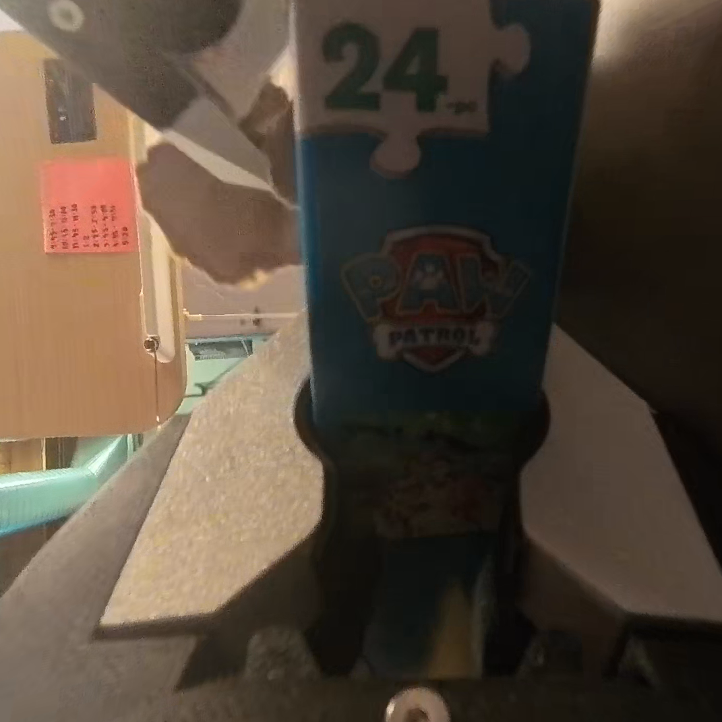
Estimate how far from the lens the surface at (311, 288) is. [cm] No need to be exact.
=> 8 centimetres, roughly.
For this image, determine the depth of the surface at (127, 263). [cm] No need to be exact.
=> Maybe 49 centimetres.
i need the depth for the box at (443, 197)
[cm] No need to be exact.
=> About 7 centimetres.
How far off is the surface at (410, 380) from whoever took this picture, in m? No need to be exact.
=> Depth: 0.09 metres.
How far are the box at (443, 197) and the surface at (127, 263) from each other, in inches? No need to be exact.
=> 18 inches or so.
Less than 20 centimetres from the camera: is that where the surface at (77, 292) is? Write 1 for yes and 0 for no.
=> 0
